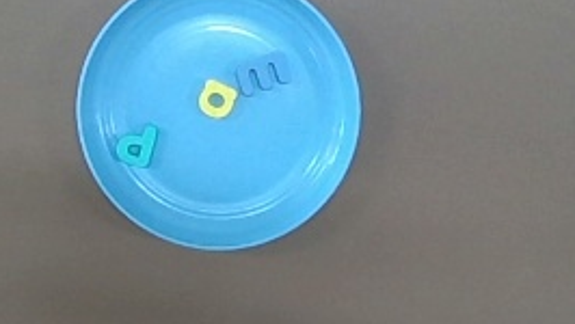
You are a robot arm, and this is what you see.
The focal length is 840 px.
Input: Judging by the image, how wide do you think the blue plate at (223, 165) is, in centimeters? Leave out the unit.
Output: 19.7
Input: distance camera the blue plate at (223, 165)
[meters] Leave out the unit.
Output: 0.609
